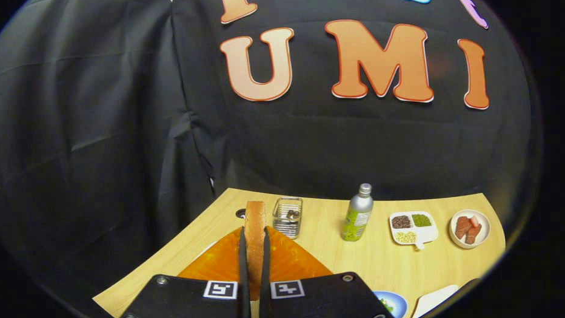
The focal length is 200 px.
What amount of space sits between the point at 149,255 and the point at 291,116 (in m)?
0.98

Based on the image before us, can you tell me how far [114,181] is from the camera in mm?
545

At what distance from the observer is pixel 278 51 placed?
63.2 centimetres

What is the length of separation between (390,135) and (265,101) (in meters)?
0.50

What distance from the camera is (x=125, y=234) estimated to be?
57.9 cm

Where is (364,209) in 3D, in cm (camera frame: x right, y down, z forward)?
(19.9, 13.9, 43.3)

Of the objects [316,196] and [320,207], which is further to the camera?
[316,196]

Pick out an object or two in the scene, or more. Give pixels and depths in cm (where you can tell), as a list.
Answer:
- silver cap [365,189]: 42.9 cm
- blue plate [394,301]
- small wire basket [287,217]
- wooden table [376,260]: 41.5 cm
- orange board [216,265]
- white divided dish [412,227]: 48.3 cm

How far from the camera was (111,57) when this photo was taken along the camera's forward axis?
44.1 centimetres

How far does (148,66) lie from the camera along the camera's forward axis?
2.025 feet

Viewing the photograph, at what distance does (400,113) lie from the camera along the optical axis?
0.58 meters

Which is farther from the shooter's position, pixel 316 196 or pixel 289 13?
pixel 316 196

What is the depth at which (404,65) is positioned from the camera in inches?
19.55

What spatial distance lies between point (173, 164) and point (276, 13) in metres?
0.87

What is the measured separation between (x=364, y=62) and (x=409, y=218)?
0.60m

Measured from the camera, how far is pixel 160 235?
764 millimetres

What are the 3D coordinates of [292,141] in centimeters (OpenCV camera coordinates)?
(4.1, -7.8, 79.2)

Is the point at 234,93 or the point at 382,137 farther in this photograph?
the point at 234,93
